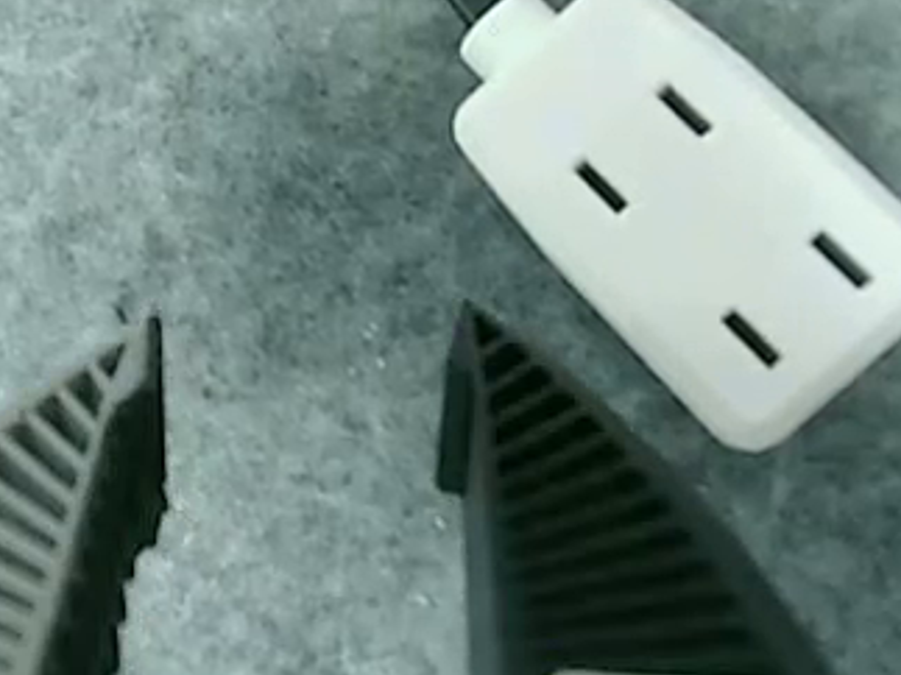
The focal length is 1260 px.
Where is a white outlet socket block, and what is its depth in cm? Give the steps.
Location: (754, 263)
Opposite edges: (577, 286), (783, 93)
Span in pixels = √((783 - 577)² + (286 - 93)²) = 282 px
Real span ≈ 2.9 cm
Depth = focal length × real span / span in pixels = 1260 × 2.9 / 282 = 13.0 cm
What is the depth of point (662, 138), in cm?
13.3
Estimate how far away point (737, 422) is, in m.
0.129
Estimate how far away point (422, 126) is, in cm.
16.0
